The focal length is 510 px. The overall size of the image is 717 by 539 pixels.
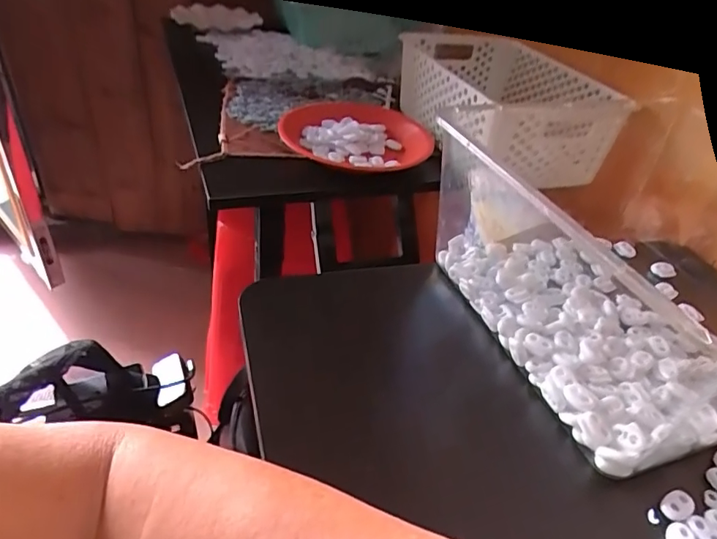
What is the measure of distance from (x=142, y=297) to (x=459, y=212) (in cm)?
124.9

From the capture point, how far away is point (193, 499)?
234mm

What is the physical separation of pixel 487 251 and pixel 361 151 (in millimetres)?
237

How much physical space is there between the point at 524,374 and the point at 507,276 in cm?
11.2

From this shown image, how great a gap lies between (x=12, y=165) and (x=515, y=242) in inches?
43.28

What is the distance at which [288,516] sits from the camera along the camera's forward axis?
22.5cm

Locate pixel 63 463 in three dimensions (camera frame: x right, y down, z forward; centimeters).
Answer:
(-13.7, 9.0, 23.7)

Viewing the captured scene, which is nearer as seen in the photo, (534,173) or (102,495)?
(102,495)

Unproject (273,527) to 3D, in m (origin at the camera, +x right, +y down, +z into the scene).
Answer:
(-0.037, 0.112, 0.221)

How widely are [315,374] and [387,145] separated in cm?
35.1

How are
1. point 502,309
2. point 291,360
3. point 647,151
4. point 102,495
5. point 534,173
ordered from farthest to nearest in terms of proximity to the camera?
point 534,173 > point 647,151 > point 291,360 > point 502,309 > point 102,495

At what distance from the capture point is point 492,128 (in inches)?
22.64

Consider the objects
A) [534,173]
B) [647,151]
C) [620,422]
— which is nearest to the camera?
[620,422]

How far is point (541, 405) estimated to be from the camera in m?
0.380

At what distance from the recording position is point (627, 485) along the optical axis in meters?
0.329

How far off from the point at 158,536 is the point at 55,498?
1.90 inches

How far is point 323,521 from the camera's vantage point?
8.90 inches

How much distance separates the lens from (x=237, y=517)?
8.91 inches

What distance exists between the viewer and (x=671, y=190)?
56.0 cm

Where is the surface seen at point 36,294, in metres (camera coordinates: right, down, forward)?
(-0.975, 0.074, 1.544)

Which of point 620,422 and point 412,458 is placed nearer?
point 620,422

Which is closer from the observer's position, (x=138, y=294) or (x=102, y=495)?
(x=102, y=495)

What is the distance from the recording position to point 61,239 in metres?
1.503
